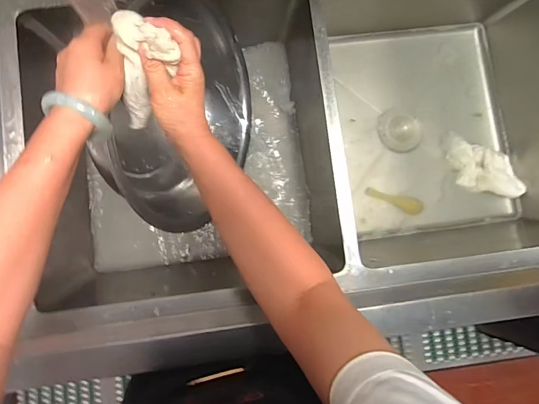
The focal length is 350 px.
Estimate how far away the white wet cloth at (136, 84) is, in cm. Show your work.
Opposite edges: (123, 9), (142, 128)
Actual span parallel to the image plane: about 14.0 cm
Span in the image = sqrt((142 - 123)^2 + (128 - 9)^2) = 121 px
Distance from the camera = focal length * actual span / span in the image = 350 * 14.0 / 121 = 40.5 cm
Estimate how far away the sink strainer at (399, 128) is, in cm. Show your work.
Opposite edges: (377, 130), (423, 131)
Actual span parallel to the image plane: about 11.4 cm
Span in the image = sqrt((423 - 377)^2 + (131 - 130)^2) = 46 px
Distance from the camera = focal length * actual span / span in the image = 350 * 11.4 / 46 = 86.7 cm
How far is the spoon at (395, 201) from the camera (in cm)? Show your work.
Opposite edges: (365, 191), (423, 209)
Actual span parallel to the image plane: about 14.5 cm
Span in the image = sqrt((423 - 365)^2 + (209 - 191)^2) = 61 px
Distance from the camera = focal length * actual span / span in the image = 350 * 14.5 / 61 = 83.2 cm
